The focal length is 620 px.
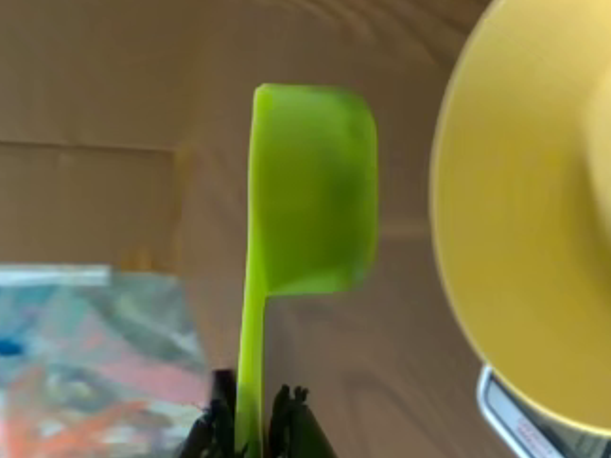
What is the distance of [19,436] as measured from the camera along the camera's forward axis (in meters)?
1.06

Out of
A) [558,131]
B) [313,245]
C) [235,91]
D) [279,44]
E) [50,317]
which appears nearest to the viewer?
[313,245]

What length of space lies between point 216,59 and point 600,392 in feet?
2.23

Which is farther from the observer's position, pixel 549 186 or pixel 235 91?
pixel 235 91

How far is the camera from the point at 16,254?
91.3cm

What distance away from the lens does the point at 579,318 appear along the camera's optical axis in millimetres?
184

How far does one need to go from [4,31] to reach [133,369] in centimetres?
61.0

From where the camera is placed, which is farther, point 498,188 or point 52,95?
point 52,95

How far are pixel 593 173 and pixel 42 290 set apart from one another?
36.46 inches

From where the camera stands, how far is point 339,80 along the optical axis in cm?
45.4

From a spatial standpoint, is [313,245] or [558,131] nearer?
[313,245]

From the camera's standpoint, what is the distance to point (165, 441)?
46.45 inches

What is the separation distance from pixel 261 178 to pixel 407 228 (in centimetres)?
26.4

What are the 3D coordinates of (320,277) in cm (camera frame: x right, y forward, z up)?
(0.2, 11.1, -0.9)

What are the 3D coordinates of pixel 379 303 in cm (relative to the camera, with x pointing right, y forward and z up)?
(4.5, 39.4, -4.7)

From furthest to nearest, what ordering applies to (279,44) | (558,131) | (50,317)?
1. (50,317)
2. (279,44)
3. (558,131)

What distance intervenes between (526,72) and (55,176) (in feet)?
2.69

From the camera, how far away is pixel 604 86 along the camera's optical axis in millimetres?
190

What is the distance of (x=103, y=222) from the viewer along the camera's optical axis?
942mm

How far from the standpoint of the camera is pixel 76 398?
3.507 ft

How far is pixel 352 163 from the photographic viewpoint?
0.370ft

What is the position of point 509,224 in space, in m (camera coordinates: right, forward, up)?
(0.064, 0.204, 0.001)
